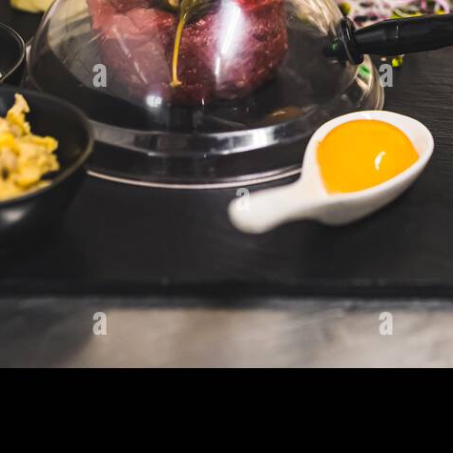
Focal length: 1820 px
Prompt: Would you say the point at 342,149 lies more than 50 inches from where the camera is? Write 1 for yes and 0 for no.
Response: 0

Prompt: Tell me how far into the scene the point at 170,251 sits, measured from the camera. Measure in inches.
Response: The photo places the point at 170,251 at a depth of 28.9 inches.

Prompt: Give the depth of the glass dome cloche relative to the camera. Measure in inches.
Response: The glass dome cloche sits 31.2 inches from the camera.

